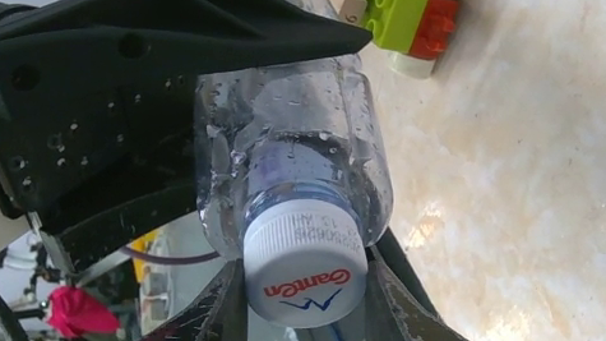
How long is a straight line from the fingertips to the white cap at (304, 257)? About 0.020 m.
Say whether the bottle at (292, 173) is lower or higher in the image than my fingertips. Higher.
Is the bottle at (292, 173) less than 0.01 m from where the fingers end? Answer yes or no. No.
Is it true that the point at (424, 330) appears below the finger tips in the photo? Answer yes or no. Yes.
